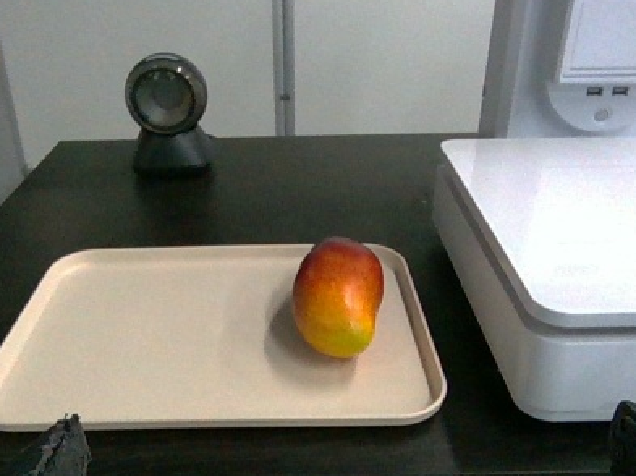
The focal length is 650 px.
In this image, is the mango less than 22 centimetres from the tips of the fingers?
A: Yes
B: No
B: No
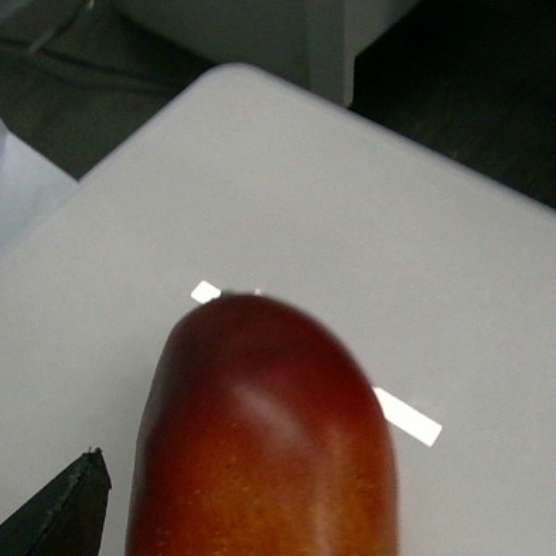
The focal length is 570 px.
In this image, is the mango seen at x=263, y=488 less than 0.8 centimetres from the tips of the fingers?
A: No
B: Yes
A: No
